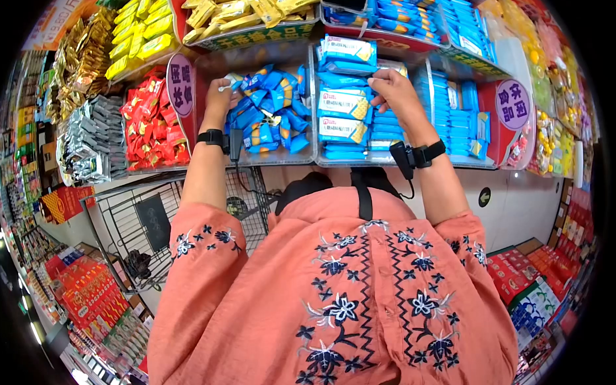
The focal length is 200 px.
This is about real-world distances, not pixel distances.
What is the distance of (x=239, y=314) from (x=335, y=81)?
419mm

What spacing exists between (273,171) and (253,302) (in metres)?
1.21

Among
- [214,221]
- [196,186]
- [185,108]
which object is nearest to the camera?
[214,221]

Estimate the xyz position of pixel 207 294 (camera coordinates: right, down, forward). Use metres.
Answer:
(-0.101, 0.105, 0.169)

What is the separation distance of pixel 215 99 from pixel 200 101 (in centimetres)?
9.9

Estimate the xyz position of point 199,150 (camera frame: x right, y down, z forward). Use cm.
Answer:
(-20.5, -8.1, 34.1)

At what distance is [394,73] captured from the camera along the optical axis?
12.34 inches

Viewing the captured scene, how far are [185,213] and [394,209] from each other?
0.36 m

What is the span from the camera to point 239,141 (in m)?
0.41

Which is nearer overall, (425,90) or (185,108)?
(185,108)

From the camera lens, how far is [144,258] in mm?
722

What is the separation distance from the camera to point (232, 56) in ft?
1.51

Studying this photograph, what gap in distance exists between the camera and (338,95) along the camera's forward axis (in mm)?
365

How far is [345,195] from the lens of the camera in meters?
0.38

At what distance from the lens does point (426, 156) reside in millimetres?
292

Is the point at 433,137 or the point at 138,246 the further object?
the point at 138,246

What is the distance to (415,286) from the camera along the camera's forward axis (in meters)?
0.17

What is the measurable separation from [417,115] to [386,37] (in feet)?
0.73

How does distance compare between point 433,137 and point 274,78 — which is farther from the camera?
point 274,78

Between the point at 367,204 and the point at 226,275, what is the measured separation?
0.25 meters

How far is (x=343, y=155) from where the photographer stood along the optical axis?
0.47 metres

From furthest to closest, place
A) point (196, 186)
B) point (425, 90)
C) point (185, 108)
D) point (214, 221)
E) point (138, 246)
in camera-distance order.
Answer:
point (138, 246)
point (425, 90)
point (185, 108)
point (196, 186)
point (214, 221)

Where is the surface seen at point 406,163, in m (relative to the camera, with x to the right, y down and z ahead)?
(0.182, -0.054, 0.341)
